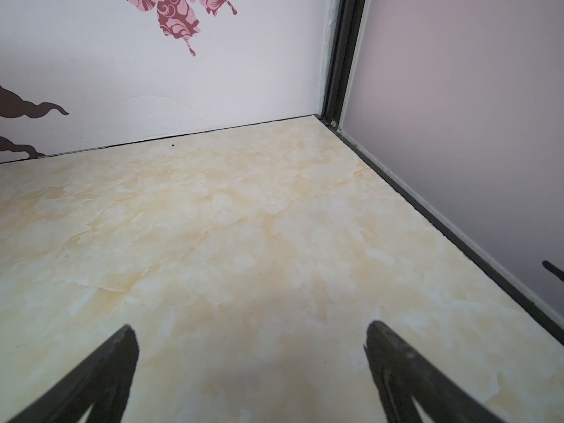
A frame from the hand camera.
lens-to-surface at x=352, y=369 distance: 18 cm.
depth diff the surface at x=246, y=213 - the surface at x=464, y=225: -5 cm.
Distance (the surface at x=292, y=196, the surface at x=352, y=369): 17 cm.
